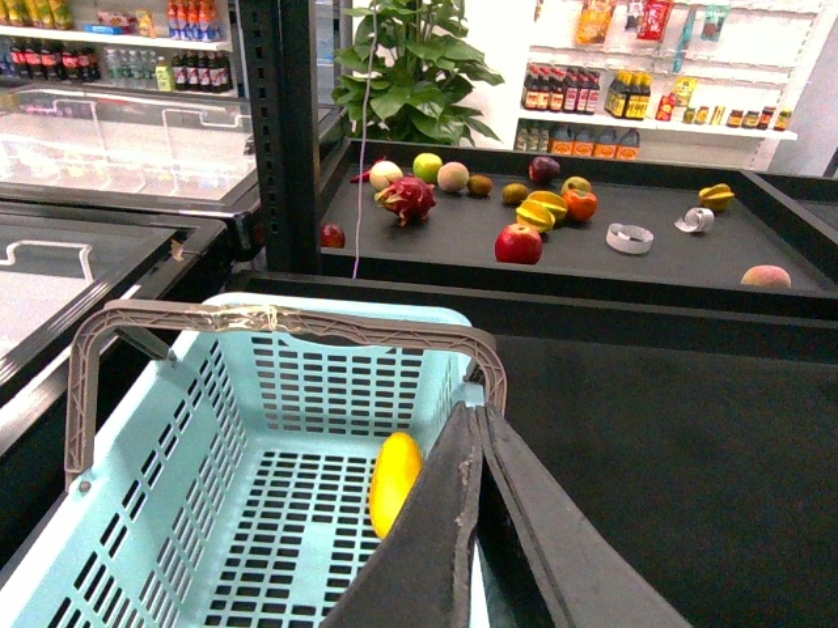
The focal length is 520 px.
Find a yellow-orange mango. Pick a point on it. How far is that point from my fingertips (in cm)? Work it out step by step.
Where the fingertips would meet: at (471, 415), depth ≈ 10.2 cm
Yellow-orange mango: at (394, 483), depth ≈ 53.4 cm
Forward = object depth − fingertip depth = 53.4 − 10.2 = 43.2 cm
Right of the fingertips ≈ -3.5 cm
Down from the fingertips ≈ 14.8 cm
Distance = √(forward² + right² + down²) = √(43.2² + (-3.5)² + 14.8²) = 45.8 cm
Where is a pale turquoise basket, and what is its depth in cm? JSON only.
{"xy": [159, 472], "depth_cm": 43.1}
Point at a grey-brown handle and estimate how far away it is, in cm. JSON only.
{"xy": [282, 323], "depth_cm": 33.0}
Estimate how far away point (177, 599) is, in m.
0.451
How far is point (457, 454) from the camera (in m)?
0.080
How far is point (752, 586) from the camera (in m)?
0.537
